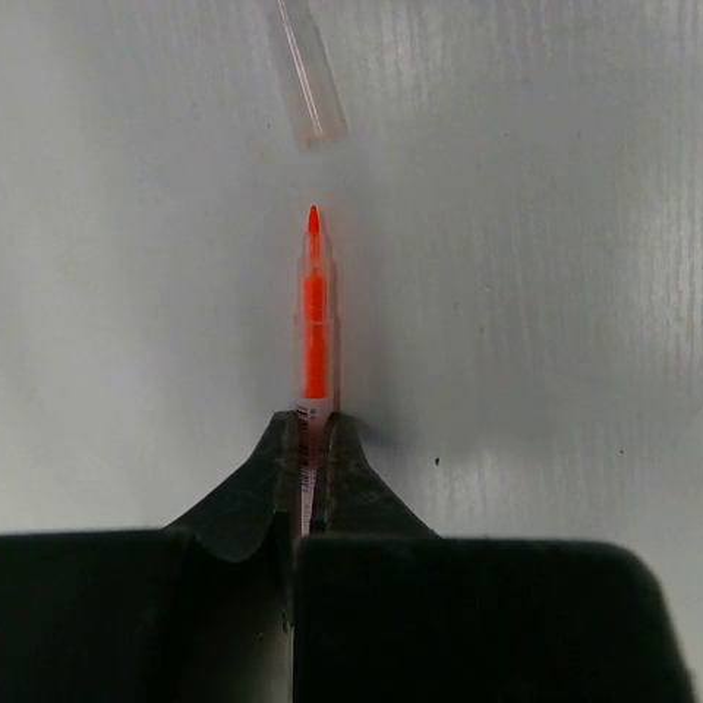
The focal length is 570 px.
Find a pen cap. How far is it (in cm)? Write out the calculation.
Location: (306, 81)
Edges: (278, 75), (327, 62)
Apparent size = √((327 − 278)² + (75 − 62)²) = 51 px
Physical size ≈ 1.1 cm
Depth = focal length × physical size / apparent size = 570 × 1.1 / 51 = 12.3 cm
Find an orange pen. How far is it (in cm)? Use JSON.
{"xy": [315, 321], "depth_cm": 13.7}
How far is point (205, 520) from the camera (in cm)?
7.9
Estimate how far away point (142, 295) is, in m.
0.147
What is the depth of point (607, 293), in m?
0.124
